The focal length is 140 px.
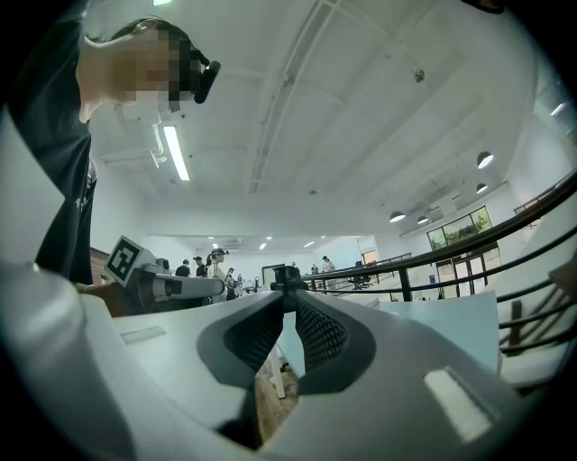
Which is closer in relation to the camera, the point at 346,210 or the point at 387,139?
the point at 387,139

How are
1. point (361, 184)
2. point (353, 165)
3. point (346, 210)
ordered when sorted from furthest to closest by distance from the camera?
1. point (346, 210)
2. point (361, 184)
3. point (353, 165)

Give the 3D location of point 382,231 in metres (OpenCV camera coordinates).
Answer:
(4.339, 0.267, 5.621)

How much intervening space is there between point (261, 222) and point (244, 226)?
48.9cm

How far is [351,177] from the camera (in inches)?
156.36

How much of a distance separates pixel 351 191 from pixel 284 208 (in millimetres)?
2541

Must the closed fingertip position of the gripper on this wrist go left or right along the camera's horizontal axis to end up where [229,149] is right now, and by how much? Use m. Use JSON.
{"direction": "left", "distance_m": 1.221}

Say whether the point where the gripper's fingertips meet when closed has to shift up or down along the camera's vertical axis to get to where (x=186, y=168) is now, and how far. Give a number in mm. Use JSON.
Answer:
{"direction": "up", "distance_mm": 1050}

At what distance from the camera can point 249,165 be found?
289.5 centimetres

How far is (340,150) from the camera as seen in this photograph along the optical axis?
3.00 meters

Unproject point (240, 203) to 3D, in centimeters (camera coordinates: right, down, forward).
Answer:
(-136.9, -62.3, 367.0)

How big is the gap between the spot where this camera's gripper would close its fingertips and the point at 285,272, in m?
1.19

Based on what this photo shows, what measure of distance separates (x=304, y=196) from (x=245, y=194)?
1.87 metres

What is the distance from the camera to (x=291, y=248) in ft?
19.70

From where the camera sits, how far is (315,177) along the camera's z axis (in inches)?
152.86

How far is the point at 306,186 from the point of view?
421.4 centimetres

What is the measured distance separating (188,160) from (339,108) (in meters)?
3.24

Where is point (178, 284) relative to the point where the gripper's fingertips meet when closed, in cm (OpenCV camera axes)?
(-15.2, 3.2, 5.0)

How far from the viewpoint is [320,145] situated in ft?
9.26

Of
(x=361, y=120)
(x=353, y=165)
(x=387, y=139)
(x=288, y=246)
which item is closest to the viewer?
(x=361, y=120)

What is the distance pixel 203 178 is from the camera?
2.99 metres

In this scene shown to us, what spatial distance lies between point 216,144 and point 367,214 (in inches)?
229.84

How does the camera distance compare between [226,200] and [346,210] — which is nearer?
[226,200]

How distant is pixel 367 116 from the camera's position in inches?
83.85

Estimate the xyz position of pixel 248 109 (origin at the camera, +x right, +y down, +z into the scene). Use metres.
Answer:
(-0.672, -1.926, 1.792)

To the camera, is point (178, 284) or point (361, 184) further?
point (361, 184)

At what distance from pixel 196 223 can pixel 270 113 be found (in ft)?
9.83
